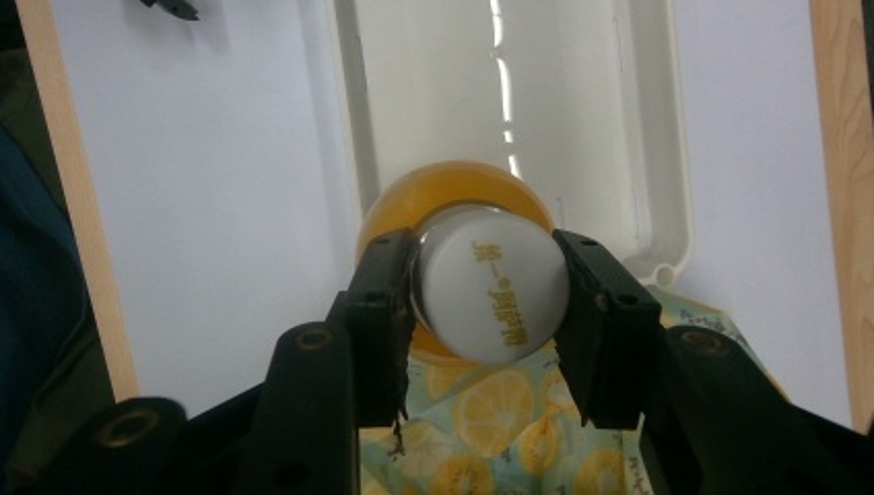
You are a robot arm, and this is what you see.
Q1. Could you tell me the width of the white cap seen at (x=493, y=285) (cm)?
A1. 3.1 cm

Q2. If I'm looking through this camera, how far away is the white cap seen at (x=493, y=285)?
A: 18.8 cm B: 8.9 cm C: 82.8 cm D: 39.4 cm
A2. B

